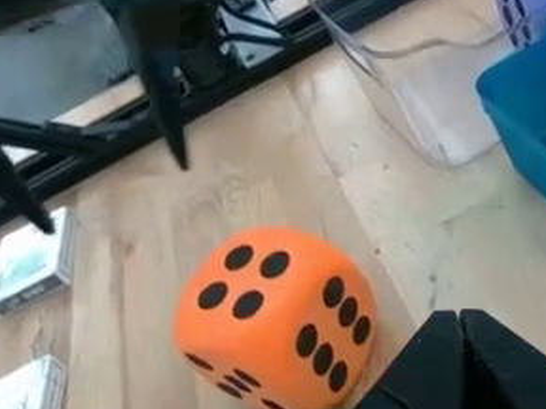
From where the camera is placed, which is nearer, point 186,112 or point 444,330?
point 444,330

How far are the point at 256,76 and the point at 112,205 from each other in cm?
18.9

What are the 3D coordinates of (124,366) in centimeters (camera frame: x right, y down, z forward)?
(-9.9, 11.2, 44.2)

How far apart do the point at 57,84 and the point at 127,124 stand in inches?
119.47

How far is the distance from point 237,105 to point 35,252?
230 mm

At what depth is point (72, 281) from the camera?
0.55 metres

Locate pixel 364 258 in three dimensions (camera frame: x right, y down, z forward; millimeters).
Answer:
(62, 36, 402)

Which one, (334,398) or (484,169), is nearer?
(334,398)

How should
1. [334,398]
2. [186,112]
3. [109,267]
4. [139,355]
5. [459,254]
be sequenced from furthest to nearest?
1. [186,112]
2. [109,267]
3. [139,355]
4. [459,254]
5. [334,398]

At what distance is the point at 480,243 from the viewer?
0.36m

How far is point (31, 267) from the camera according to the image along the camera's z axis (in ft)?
1.82

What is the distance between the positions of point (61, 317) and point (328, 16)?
383 millimetres

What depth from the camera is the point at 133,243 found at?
1.794ft

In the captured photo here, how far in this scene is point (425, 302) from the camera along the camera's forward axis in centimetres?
35.2

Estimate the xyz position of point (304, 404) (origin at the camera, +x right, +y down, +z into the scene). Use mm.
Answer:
(17, 102, 310)

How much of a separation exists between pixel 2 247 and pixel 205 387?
301mm

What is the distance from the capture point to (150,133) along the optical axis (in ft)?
2.16

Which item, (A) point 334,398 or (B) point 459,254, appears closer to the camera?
(A) point 334,398

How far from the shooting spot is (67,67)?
363.6 centimetres

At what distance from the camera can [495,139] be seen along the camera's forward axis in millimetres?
420

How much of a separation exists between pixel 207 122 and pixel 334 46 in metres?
0.15

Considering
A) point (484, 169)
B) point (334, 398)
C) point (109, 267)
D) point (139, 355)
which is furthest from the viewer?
point (109, 267)

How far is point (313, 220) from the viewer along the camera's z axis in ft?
1.49
